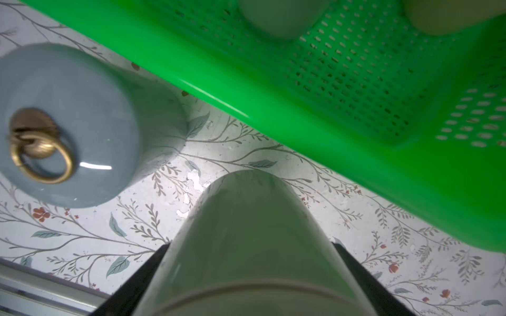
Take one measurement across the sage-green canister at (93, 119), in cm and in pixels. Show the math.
Actual size ≈ 7.4 cm
Edge pixels: (93, 57), (93, 205)
Size in the image = 205 - 57 = 148 px
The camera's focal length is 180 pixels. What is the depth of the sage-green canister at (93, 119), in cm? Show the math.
Depth = focal length × actual size / size in the image = 180 × 7.4 / 148 = 9.0 cm
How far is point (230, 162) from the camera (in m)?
0.187
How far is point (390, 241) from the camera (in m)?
0.208
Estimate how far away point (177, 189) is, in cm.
18.9
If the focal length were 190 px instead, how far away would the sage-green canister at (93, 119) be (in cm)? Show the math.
Depth = focal length × actual size / size in the image = 190 × 7.4 / 148 = 9.5 cm
